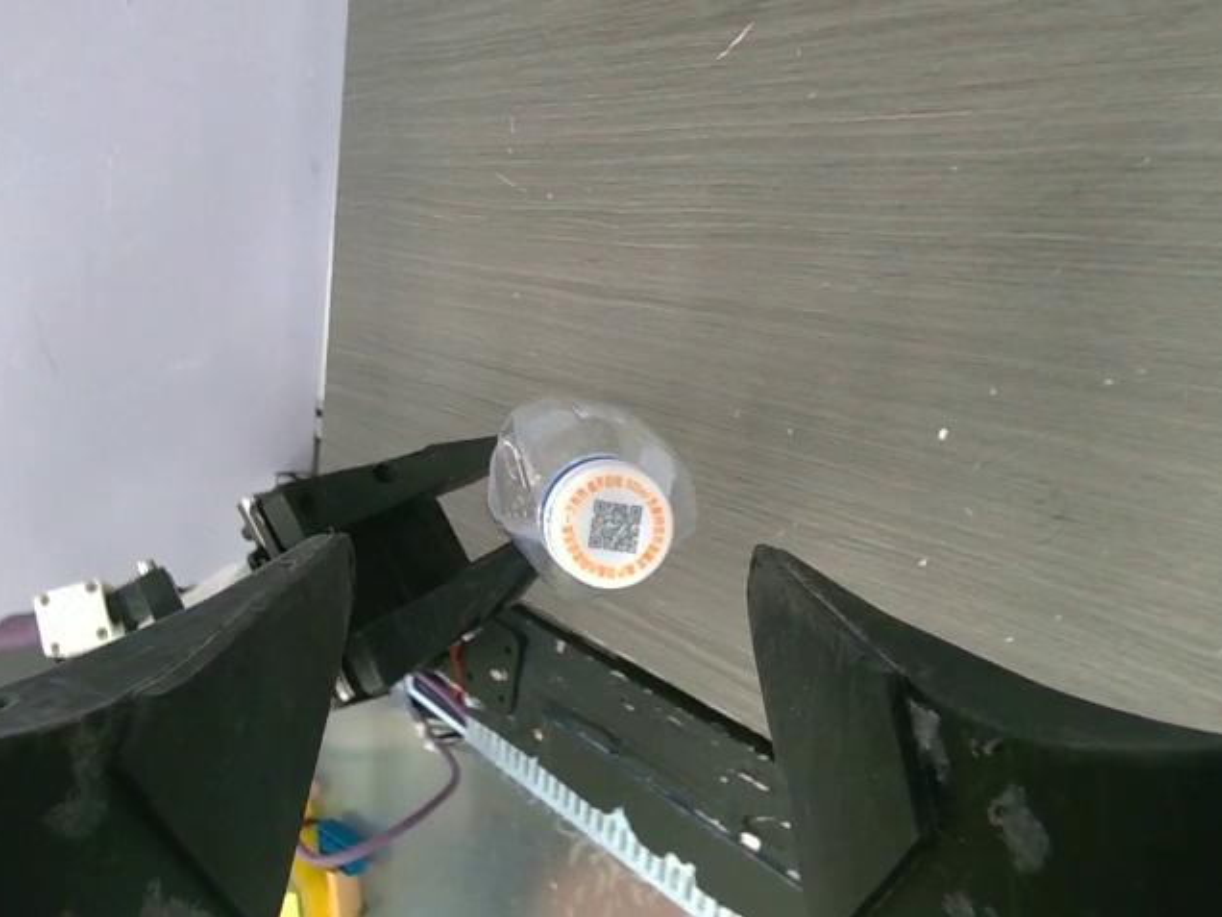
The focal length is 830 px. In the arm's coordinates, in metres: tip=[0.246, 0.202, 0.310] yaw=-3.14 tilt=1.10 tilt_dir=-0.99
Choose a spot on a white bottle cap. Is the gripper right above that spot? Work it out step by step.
White bottle cap: at (606, 510)
Going straight down, the gripper lands at: (1059, 486)
Error right in the picture ≈ -0.023 m
Error up in the picture ≈ 0.004 m
Picture right, in the arm's axes = (cos(yaw), sin(yaw)) = (cos(-3.14), sin(-3.14)) = (-1.000, -0.002)
Picture up, in the arm's axes = (-sin(yaw), cos(yaw)) = (0.002, -1.000)
Move = error right × picture right + error up × picture up = -0.023 × (-1.000, -0.002) + 0.004 × (0.002, -1.000) = (0.023, -0.004) m
Target = tip + move = (0.246, 0.202) + (0.023, -0.004) = (0.269, 0.198) m
Length of the move = √(0.023² + (-0.004)²) = 0.023 m
Lined up (within 0.02 m)? 0.023 ≥ 0.02, so no
